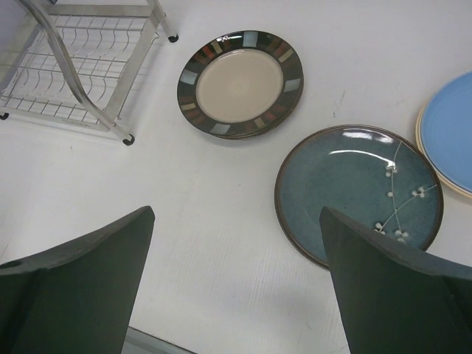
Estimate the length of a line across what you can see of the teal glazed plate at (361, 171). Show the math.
Physical size ≈ 22.0 cm
Edges: (276, 207), (437, 177)
Apparent size = √((437 - 276)² + (207 - 177)²) = 164 px
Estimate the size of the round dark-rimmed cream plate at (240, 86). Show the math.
Physical size ≈ 22.1 cm
Edges: (177, 96), (302, 73)
Apparent size = √((302 - 177)² + (96 - 73)²) = 127 px
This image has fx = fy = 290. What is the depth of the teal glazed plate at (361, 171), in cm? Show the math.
Depth = focal length × physical size / apparent size = 290 × 22.0 / 164 = 38.9 cm
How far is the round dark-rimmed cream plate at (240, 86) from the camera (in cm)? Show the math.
Depth = focal length × physical size / apparent size = 290 × 22.1 / 127 = 50.5 cm
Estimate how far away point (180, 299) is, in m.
0.444
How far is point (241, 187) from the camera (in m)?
0.482
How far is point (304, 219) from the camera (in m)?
0.416
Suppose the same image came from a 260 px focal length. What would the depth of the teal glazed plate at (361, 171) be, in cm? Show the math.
Depth = focal length × physical size / apparent size = 260 × 22.0 / 164 = 34.9 cm
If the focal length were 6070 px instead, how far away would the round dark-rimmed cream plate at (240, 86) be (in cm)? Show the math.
Depth = focal length × physical size / apparent size = 6070 × 22.1 / 127 = 1056.3 cm
